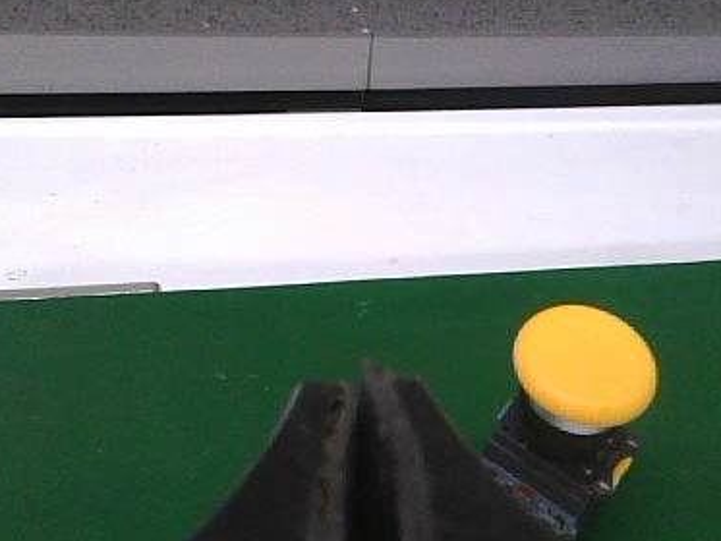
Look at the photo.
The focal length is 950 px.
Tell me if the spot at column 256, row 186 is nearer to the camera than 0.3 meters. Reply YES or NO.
NO
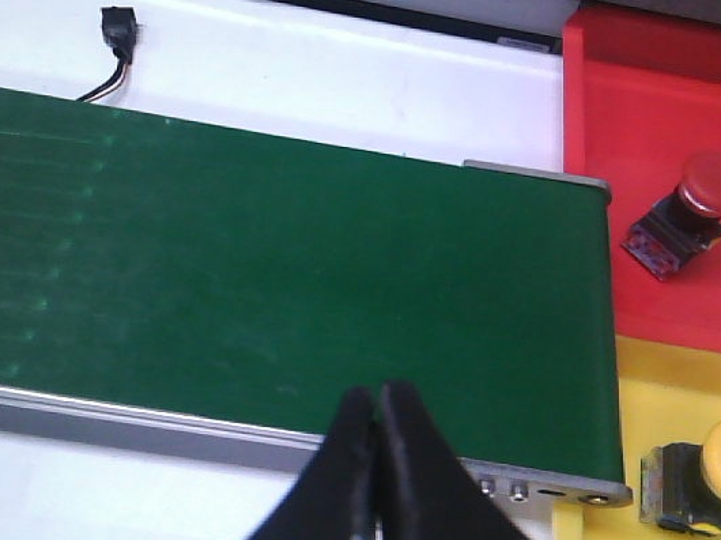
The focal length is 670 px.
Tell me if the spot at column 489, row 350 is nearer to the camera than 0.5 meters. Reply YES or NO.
YES
